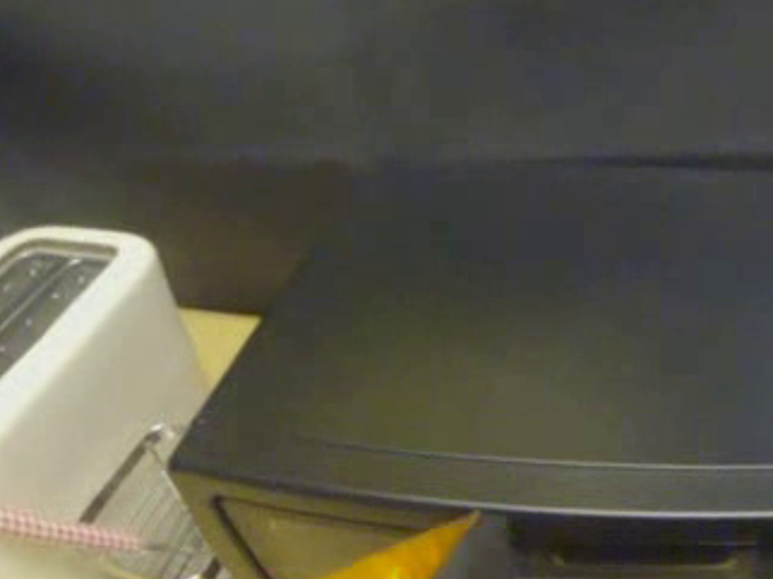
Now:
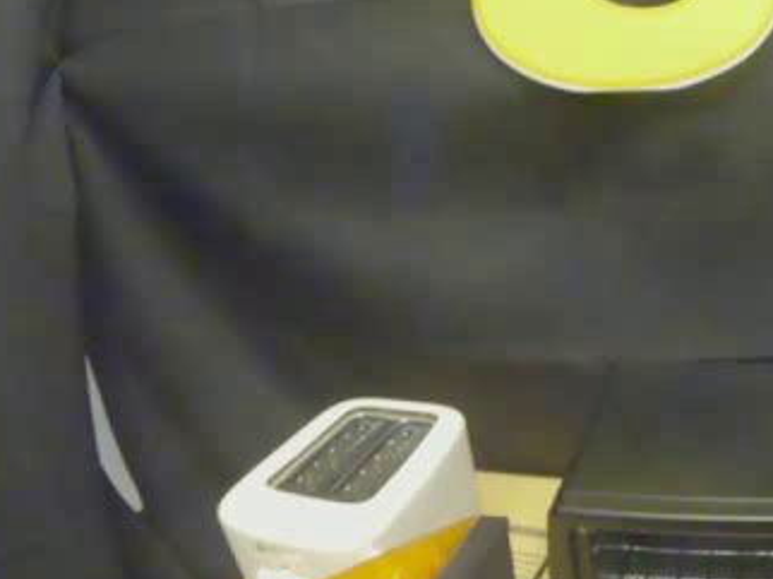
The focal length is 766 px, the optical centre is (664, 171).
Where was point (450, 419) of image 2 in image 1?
[134, 252]
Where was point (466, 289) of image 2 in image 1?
[194, 71]
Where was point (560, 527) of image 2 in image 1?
[202, 496]
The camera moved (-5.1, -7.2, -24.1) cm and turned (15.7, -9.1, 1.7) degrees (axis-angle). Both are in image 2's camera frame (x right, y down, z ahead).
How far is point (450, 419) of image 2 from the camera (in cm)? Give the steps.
In image 1: (134, 252)
Lens distortion: too large to triangulate
Estimated depth ≈ 58.2 cm
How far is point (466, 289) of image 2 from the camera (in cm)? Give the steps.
In image 1: (194, 71)
Lens distortion: too large to triangulate
Estimated depth ≈ 74.9 cm
